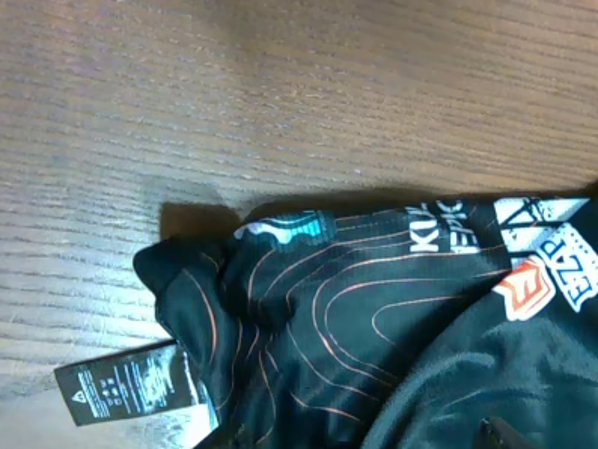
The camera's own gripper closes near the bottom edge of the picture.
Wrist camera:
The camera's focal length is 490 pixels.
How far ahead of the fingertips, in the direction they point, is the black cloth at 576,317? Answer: 119 millimetres.
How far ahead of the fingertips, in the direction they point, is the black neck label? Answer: 101 millimetres.
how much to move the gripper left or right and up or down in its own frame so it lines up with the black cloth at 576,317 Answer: Right by 97 millimetres, down by 44 millimetres.
